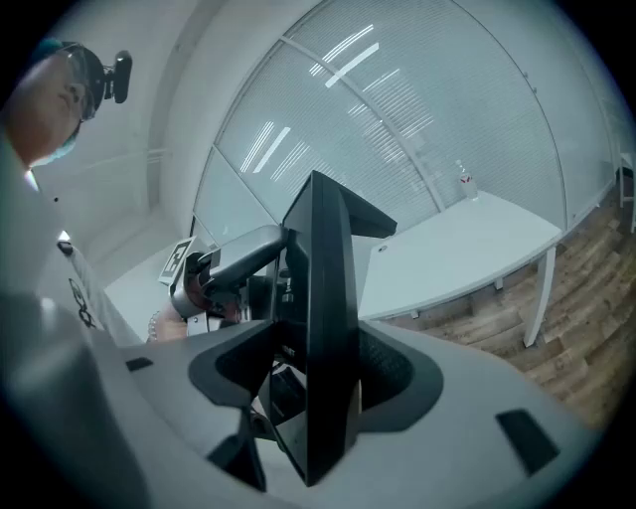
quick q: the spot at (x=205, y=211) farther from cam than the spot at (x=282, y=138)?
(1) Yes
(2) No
(1) Yes
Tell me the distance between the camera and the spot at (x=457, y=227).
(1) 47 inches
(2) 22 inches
(2) 22 inches
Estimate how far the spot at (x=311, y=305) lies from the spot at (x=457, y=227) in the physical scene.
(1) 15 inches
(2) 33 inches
(2) 33 inches
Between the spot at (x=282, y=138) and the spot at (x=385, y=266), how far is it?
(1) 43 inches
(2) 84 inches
(1) 43 inches
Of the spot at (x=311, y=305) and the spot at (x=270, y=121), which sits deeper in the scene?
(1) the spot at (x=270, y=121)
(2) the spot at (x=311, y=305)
(1) the spot at (x=270, y=121)
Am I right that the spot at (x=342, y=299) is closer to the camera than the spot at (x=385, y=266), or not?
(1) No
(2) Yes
(2) Yes
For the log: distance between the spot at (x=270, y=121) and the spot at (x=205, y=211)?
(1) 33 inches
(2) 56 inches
(2) 56 inches
